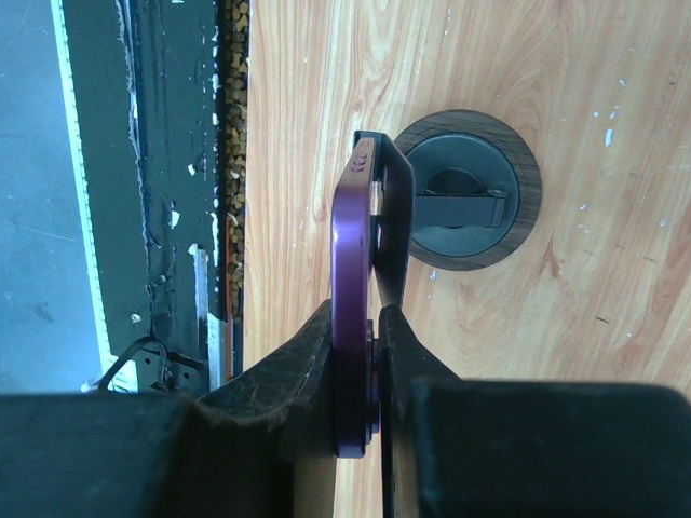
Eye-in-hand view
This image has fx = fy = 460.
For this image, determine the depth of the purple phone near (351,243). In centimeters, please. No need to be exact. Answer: ~9 cm
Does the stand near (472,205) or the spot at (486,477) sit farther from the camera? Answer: The stand near (472,205)
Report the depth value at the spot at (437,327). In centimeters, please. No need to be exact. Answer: ~30 cm
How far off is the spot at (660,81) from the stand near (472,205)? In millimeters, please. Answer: ~106 mm
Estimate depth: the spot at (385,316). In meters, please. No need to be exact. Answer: ~0.12 m
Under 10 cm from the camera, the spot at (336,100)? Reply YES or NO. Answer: NO
